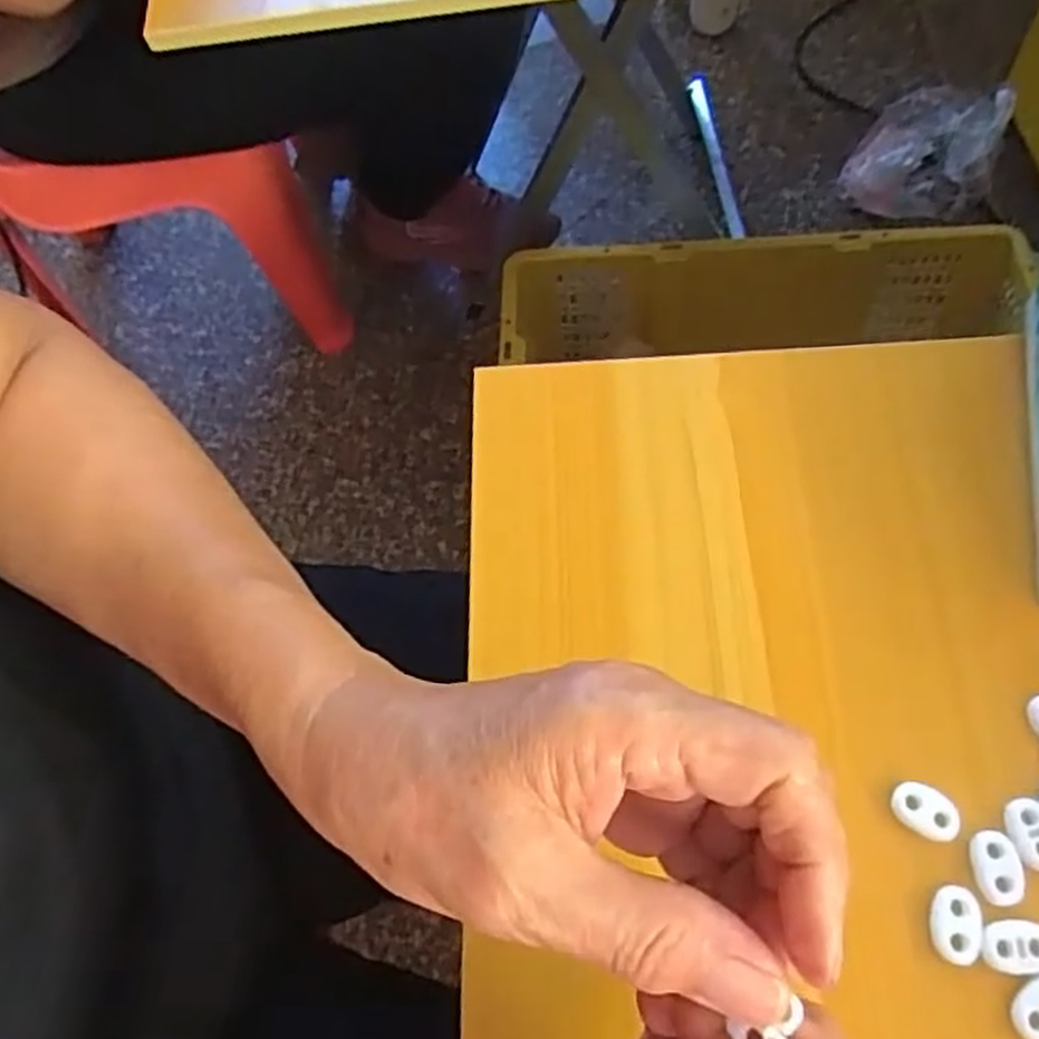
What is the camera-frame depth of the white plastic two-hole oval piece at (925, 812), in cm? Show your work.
Edge pixels: (890, 794), (961, 829)
Real size parallel to the image plane ≈ 2.7 cm
Size in the image = √((961 − 890)² + (829 − 794)²) = 79 px
Focal length ≈ 850 px
Distance from the camera = focal length × real size / size in the image = 850 × 2.7 / 79 = 29.1 cm
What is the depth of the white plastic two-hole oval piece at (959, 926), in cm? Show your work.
Edge pixels: (956, 884), (956, 967)
Real size parallel to the image plane ≈ 2.7 cm
Size in the image = 967 − 884 = 83 px
Distance from the camera = focal length × real size / size in the image = 850 × 2.7 / 83 = 27.7 cm
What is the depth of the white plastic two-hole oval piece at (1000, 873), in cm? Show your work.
Edge pixels: (985, 828), (1009, 908)
Real size parallel to the image plane ≈ 2.8 cm
Size in the image = √((1009 − 985)² + (908 − 828)²) = 84 px
Distance from the camera = focal length × real size / size in the image = 850 × 2.8 / 84 = 28.3 cm
